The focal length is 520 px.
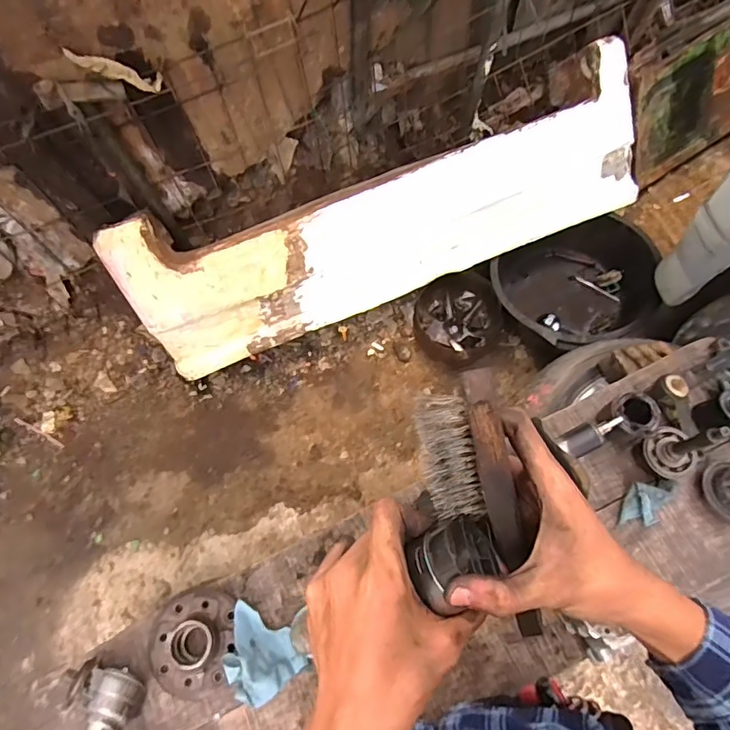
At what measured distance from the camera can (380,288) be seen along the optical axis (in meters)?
1.399

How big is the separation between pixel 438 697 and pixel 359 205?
1.002m

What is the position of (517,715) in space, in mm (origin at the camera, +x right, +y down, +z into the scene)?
(124, 285, 424)

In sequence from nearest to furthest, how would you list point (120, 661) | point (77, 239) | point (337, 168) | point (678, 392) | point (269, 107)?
1. point (120, 661)
2. point (678, 392)
3. point (269, 107)
4. point (77, 239)
5. point (337, 168)

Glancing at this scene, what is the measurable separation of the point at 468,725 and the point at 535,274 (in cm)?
134.6

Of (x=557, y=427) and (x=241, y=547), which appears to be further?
(x=241, y=547)

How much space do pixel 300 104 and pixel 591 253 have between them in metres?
0.910

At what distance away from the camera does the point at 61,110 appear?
93.8 centimetres

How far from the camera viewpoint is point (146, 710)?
2.420 ft

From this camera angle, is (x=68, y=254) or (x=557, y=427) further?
(x=68, y=254)

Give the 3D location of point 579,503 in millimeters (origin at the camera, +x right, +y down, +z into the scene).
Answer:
(124, 80, 300)

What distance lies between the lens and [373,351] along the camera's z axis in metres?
1.501

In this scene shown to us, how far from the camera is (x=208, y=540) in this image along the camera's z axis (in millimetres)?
1309

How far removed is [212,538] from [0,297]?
2.661 ft

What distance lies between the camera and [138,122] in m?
1.079

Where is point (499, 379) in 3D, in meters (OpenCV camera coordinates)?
(0.386, 0.042, 1.495)

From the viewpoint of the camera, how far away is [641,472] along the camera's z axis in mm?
876

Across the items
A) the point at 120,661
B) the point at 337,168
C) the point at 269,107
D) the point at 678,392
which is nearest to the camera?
the point at 120,661

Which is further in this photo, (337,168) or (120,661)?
(337,168)

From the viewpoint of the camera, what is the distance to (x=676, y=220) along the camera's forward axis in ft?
5.394

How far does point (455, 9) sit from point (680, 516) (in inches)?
50.63

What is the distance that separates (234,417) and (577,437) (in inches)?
37.15

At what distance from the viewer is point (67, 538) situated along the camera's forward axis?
1.303 meters
